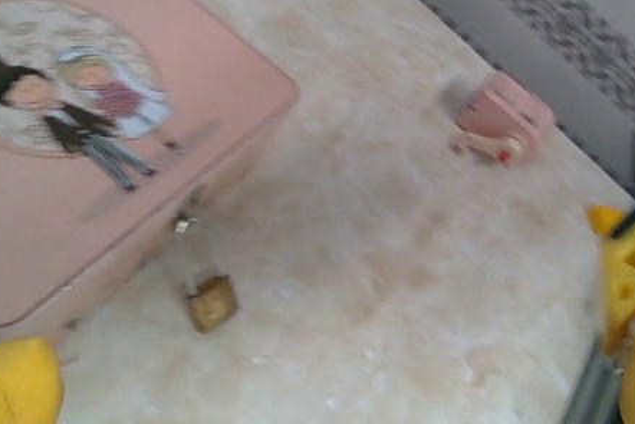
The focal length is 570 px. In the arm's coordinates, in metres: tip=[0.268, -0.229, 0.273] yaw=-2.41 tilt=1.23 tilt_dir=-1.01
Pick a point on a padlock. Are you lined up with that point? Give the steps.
Padlock: at (213, 302)
Where the gripper would land if it went straight down: below the image
Error right in the image ≈ 0.026 m
Error up in the image ≈ 0.131 m
Image right, in the arm's axes = (cos(yaw), sin(yaw)) = (cos(-2.41), sin(-2.41)) = (-0.744, -0.668)
Image up, in the arm's axes = (-sin(yaw), cos(yaw)) = (0.668, -0.744)
Move = error right × image right + error up × image up = 0.026 × (-0.744, -0.668) + 0.131 × (0.668, -0.744) = (0.068, -0.115) m
Goal = tip + move = (0.268, -0.229) + (0.068, -0.115) = (0.336, -0.344) m
Length of the move = √(0.068² + (-0.115)²) = 0.134 m
Lined up (within 0.02 m)? 0.134 ≥ 0.02, so no
